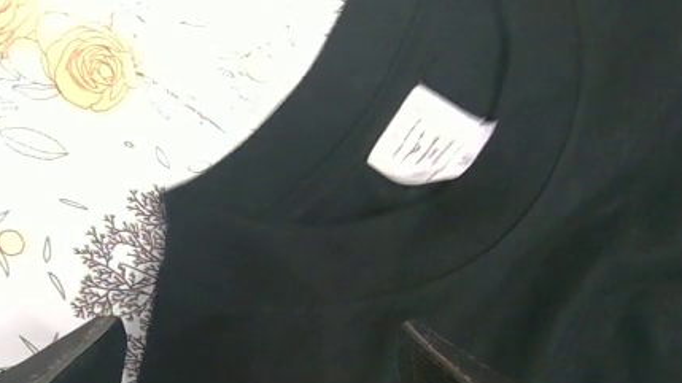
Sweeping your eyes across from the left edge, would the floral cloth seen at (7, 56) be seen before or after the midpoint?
before

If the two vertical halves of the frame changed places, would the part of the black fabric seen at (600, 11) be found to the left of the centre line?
yes

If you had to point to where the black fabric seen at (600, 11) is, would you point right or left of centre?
right

